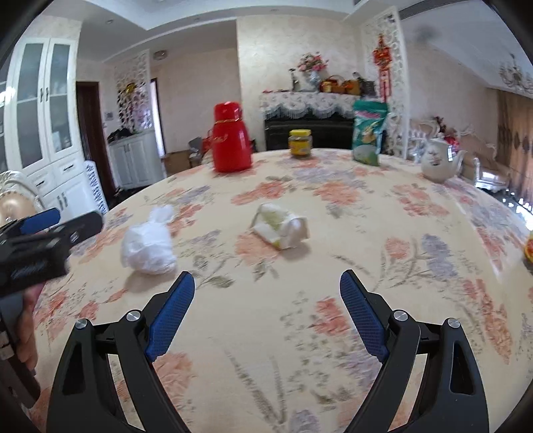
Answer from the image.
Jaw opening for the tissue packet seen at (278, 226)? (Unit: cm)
Maybe 5.4 cm.

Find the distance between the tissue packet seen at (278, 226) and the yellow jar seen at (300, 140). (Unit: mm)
My estimate is 544 mm.

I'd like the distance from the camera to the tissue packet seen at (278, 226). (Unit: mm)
289 mm.

